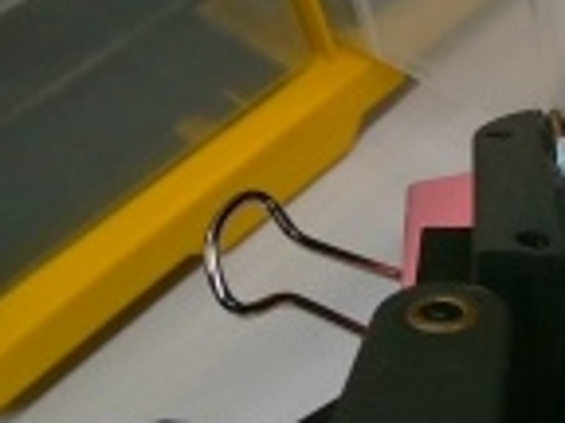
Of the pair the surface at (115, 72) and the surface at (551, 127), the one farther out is the surface at (115, 72).
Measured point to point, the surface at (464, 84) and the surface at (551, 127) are 3.8 inches apart.
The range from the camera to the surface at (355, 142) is 10.4 inches.
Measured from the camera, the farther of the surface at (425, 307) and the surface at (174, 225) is the surface at (174, 225).
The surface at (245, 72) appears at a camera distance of 9.6 inches.
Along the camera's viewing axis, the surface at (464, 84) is 8.5 inches out.
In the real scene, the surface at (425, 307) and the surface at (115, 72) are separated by 6.2 inches, point to point.
